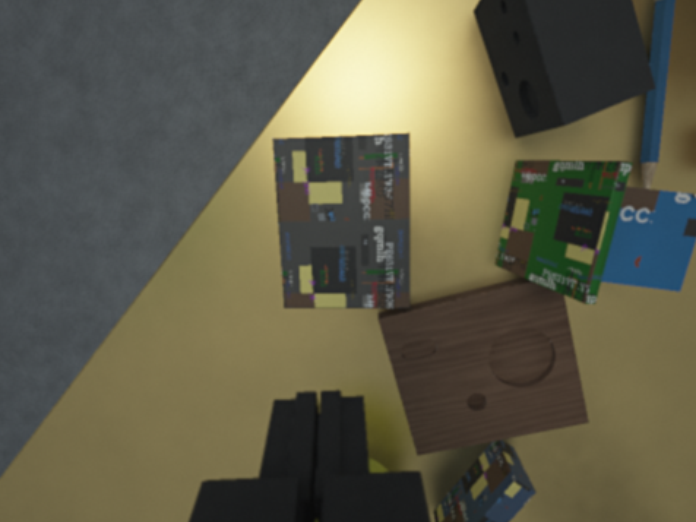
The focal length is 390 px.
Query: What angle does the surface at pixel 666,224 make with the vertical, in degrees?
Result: 90°.
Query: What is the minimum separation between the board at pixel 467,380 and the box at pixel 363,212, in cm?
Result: 0.4 cm.
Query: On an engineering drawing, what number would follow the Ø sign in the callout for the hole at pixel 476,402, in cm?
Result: 1.5 cm.
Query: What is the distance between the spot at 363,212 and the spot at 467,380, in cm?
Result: 14.5 cm.
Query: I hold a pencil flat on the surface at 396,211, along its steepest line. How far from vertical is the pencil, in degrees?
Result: 90°.
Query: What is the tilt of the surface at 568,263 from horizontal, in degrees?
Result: 71°.
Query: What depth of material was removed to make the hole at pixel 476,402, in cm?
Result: 0.7 cm.
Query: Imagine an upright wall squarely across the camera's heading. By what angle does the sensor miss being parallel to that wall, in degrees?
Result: 77°.
